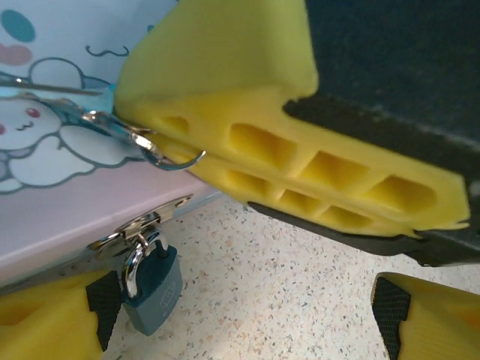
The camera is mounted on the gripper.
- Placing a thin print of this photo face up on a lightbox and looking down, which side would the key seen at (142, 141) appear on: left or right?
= left
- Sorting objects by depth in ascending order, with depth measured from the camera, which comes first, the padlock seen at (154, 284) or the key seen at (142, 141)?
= the key
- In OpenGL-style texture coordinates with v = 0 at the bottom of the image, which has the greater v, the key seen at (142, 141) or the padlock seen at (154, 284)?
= the key
